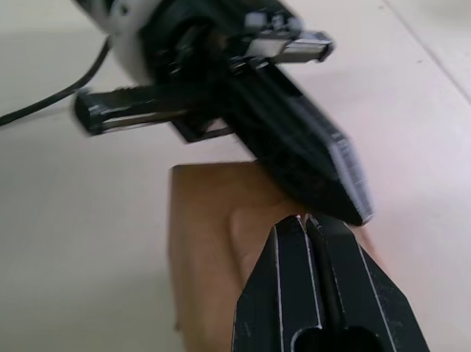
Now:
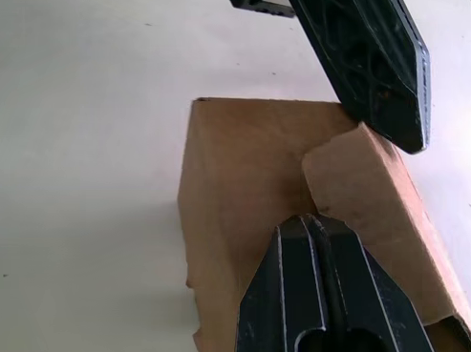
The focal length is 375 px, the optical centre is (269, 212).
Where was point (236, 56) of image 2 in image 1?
hidden
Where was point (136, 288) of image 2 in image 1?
[130, 343]
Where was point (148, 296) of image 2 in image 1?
[140, 347]
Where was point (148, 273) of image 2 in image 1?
[139, 328]
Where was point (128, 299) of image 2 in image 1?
out of view
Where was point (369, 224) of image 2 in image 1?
hidden
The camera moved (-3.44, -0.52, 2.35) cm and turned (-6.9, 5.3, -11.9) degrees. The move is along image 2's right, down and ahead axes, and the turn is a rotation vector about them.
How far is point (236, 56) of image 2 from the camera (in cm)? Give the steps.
In image 1: hidden, so can't triangulate
Depth by eye ≈ 19.4 cm
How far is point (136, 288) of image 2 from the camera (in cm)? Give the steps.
In image 1: (130, 343)
Lens distortion: small
With the camera's turn undone = (130, 343) rotated by (6.9, -5.3, 11.9) degrees = (74, 264)
Disparity in x = 74 - 136 = -62 px
Pixels from centre = 74 - 269 = -195 px
Depth = (focal length * move right - pixels from centre * move ahead) / disparity = (375 * (-3.44) - (-195) * 2.35) / (-62) = (-1290 - (-458.25)) / (-62) = -831.75 / (-62) = 13.4 cm
